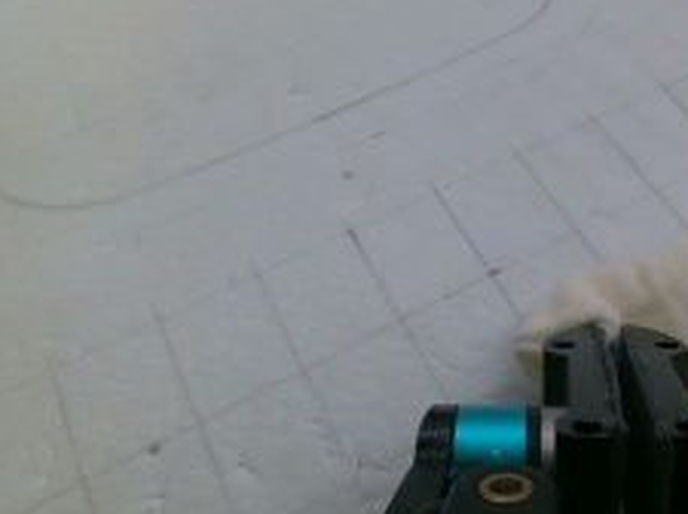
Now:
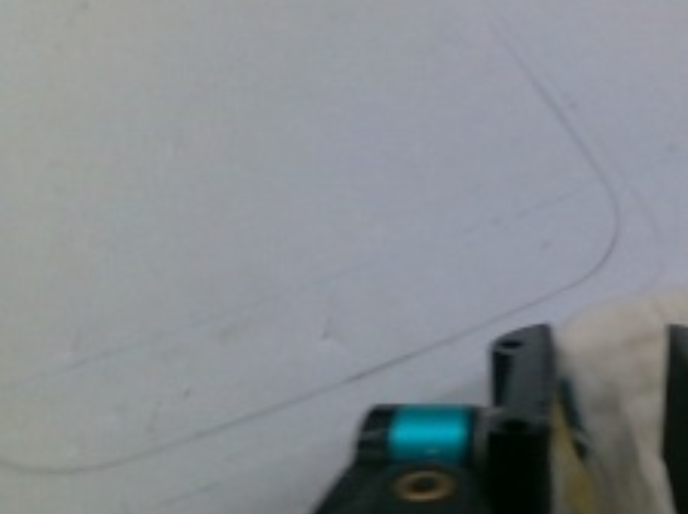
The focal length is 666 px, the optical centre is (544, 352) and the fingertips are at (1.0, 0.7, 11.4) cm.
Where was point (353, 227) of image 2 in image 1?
[310, 7]
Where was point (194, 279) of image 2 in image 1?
[173, 60]
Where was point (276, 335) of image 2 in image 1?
[249, 93]
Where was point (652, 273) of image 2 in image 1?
[589, 12]
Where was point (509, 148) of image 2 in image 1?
out of view
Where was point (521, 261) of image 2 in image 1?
[466, 17]
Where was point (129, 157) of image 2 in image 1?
out of view
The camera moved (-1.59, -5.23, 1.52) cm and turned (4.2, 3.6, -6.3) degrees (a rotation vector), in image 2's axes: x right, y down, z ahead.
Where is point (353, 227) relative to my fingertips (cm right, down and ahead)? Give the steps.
In image 1: (310, 7)
Lens distortion: small
With the camera's turn undone = (310, 7) rotated by (-4.2, -3.6, 6.3) degrees = (308, 35)
Parallax in y = 35 - 227 = -192 px
Pixels from centre = 35 - 352 = -317 px
Depth = (focal length × move down - pixels from centre × move ahead) / parallax = (666 × (-5.23) - (-317) × 1.52) / (-192) = (-3483.18 - (-481.84)) / (-192) = -3001.34 / (-192) = 15.6 cm
Right of the camera = (x - centre x) × depth / focal length = (353 - 544) × 15.6 / 666 = -4.5 cm
Down from the camera = (y - centre y) × depth / focal length = (227 - 352) × 15.6 / 666 = -2.9 cm
Offset = (right, down, depth) - fingertips = (-4.5, -2.9, 15.6) - (1.0, 0.7, 11.4) = (-5.5, -3.6, 4.2) cm
Would the fingertips close on that exact spot? no
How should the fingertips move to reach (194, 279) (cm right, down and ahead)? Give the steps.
In image 1: (173, 60)
Lens distortion: small
With the camera's turn undone = (173, 60) rotated by (-4.2, -3.6, 6.3) degrees = (161, 66)
Parallax in y = 66 - 279 = -213 px
Pixels from centre = 66 - 352 = -286 px
Depth = (focal length × move down - pixels from centre × move ahead) / parallax = (666 × (-5.23) - (-286) × 1.52) / (-213) = (-3483.18 - (-434.72)) / (-213) = -3048.46 / (-213) = 14.3 cm
Right of the camera = (x - centre x) × depth / focal length = (194 - 544) × 14.3 / 666 = -7.5 cm
Down from the camera = (y - centre y) × depth / focal length = (279 - 352) × 14.3 / 666 = -1.6 cm
Offset = (right, down, depth) - fingertips = (-7.5, -1.6, 14.3) - (1.0, 0.7, 11.4) = (-8.5, -2.3, 2.9) cm
Would the fingertips close on that exact spot? no
